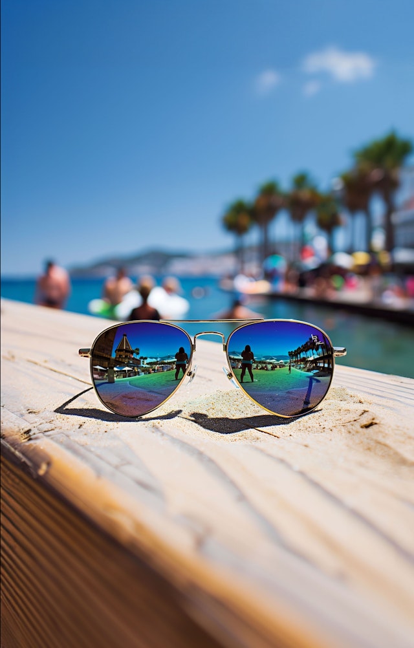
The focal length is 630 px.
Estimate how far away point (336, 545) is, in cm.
18.8
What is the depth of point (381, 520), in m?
0.197
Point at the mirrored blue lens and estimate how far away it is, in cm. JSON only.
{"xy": [283, 364], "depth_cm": 33.1}
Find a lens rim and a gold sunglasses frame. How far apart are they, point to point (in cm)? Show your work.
Lens rim: at (292, 323), depth ≈ 34.3 cm
Gold sunglasses frame: at (193, 348), depth ≈ 35.4 cm
Gap across the image ≈ 5.5 cm
Depth gap = 35.4 − 34.3 = 1.1 cm
Total distance = √(gap across the image² + depth gap²) = √(5.5² + 1.1²) = 5.6 cm
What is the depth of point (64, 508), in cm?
21.4
